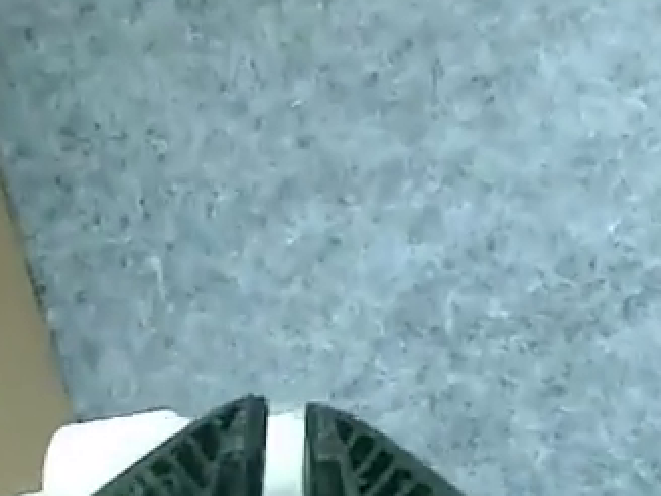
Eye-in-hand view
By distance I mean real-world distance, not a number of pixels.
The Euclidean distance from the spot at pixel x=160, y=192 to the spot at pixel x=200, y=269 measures two centimetres.
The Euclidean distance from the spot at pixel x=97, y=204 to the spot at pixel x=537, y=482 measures eleven centimetres.
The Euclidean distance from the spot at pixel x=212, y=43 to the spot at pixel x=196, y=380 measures eight centimetres.
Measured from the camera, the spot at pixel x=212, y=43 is twenty-one centimetres away.
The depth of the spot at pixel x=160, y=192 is twenty centimetres.
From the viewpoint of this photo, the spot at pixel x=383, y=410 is seventeen centimetres away.
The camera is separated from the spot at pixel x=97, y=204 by twenty centimetres.
